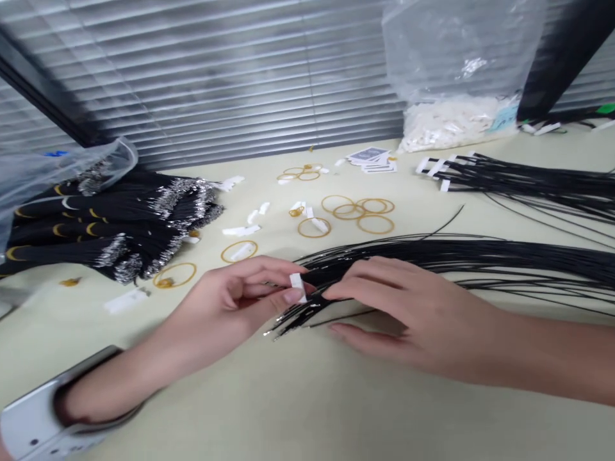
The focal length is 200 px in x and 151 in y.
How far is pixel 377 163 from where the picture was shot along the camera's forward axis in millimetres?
384

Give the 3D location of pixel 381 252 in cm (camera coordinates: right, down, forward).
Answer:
(7.8, 3.0, 21.4)

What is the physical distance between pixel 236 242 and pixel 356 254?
0.495 feet

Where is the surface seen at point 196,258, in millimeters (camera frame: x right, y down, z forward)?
(-135, 45, 245)

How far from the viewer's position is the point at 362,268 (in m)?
0.146

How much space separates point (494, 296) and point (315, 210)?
0.712 feet

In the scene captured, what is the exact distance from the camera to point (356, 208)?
0.938 feet

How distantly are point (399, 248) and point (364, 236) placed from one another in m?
0.043

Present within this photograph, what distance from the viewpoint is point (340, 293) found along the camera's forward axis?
5.42 inches

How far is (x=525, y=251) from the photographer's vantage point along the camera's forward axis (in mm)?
194

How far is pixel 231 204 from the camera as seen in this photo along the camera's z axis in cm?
33.7

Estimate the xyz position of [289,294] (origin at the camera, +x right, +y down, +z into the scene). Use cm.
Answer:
(-1.4, 6.5, 15.5)

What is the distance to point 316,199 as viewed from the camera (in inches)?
12.31

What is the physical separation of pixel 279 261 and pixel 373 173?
29.7cm

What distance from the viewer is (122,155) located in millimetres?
326

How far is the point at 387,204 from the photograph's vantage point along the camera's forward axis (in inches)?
11.15
